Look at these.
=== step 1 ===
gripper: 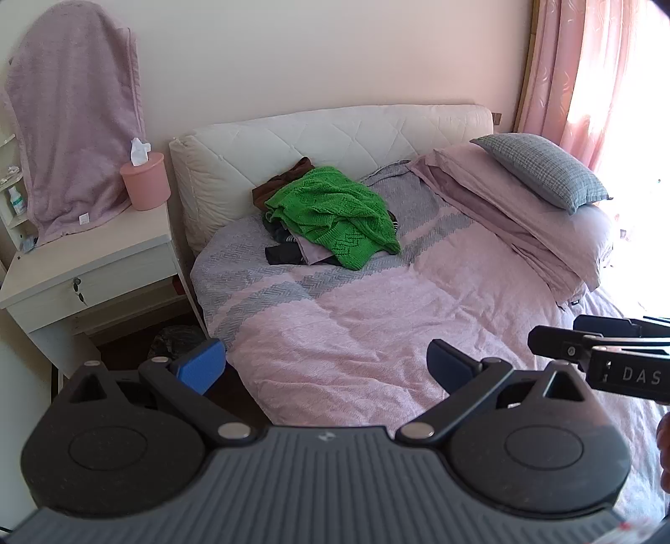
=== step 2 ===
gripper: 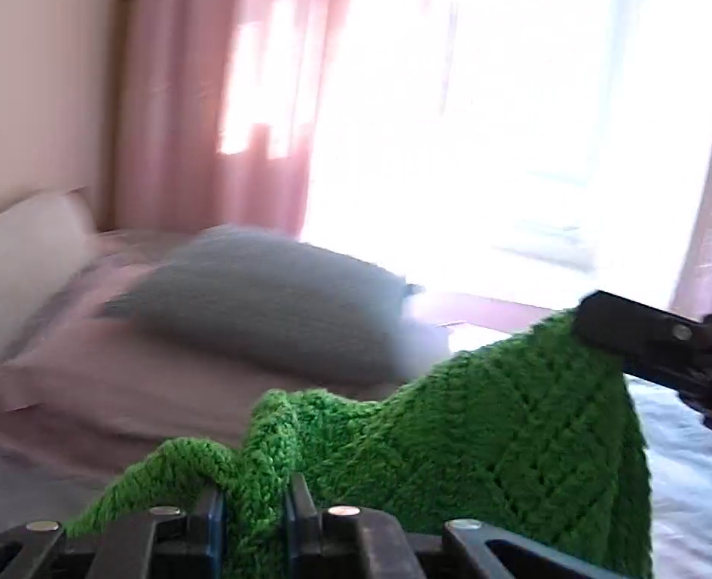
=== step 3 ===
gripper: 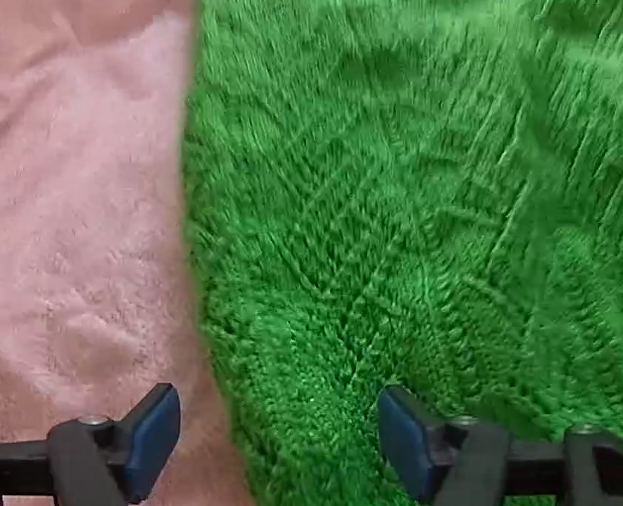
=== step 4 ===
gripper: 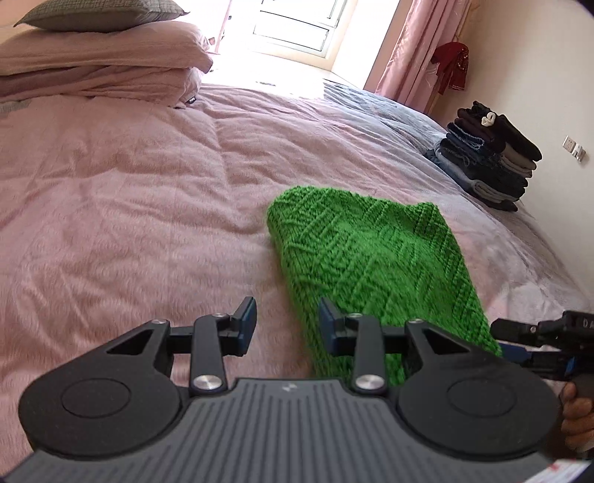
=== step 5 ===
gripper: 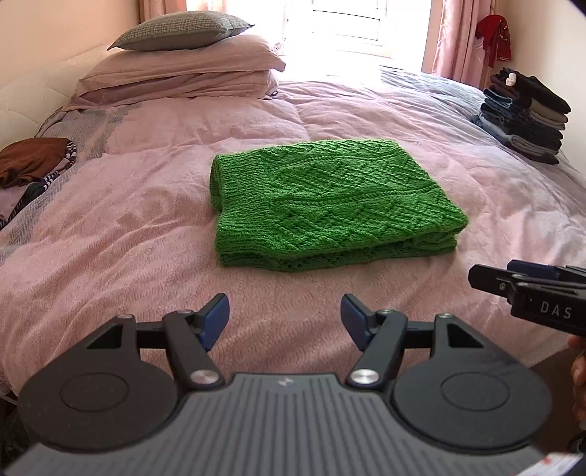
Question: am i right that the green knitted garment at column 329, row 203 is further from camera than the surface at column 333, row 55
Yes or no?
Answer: no

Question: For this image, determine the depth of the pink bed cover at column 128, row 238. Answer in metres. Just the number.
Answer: 0.295

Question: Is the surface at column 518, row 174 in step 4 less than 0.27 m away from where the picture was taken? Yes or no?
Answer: no

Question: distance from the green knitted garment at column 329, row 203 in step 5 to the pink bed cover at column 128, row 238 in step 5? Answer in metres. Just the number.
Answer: 0.241

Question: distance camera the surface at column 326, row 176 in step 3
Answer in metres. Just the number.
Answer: 0.220

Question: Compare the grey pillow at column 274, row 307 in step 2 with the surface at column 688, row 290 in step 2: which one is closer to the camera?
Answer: grey pillow at column 274, row 307 in step 2

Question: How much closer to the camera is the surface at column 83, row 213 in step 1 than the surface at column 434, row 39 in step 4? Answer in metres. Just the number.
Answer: 0.931

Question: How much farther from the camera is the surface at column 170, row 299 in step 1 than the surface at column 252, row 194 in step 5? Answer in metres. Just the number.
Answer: 0.762

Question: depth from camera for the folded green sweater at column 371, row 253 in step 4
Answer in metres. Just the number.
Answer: 0.219

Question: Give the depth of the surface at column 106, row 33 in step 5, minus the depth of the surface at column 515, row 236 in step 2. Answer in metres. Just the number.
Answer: -1.764

